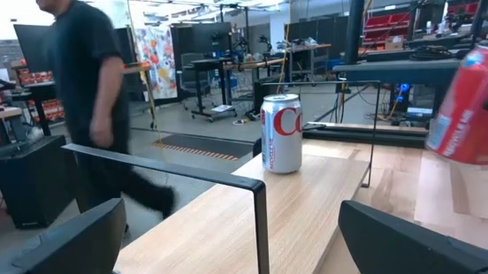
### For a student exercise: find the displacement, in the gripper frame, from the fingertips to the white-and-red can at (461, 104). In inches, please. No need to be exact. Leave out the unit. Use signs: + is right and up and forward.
(10, 0, 8)

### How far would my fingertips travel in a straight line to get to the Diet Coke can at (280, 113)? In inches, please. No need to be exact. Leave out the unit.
14

